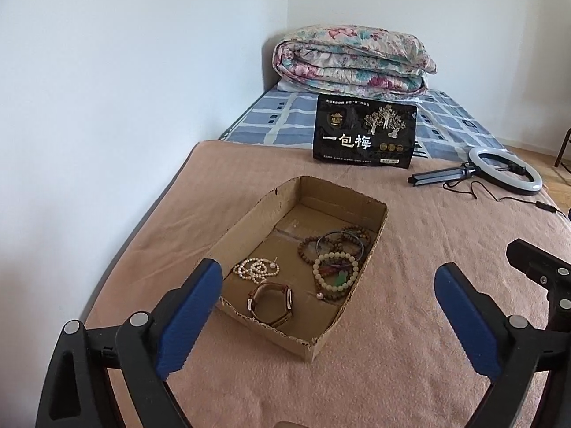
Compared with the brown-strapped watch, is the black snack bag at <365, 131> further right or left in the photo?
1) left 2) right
2
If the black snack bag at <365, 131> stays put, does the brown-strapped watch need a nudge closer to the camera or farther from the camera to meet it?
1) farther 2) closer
1
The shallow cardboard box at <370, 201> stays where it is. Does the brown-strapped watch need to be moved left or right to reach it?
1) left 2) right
2
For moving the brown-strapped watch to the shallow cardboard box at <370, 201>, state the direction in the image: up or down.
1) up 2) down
1
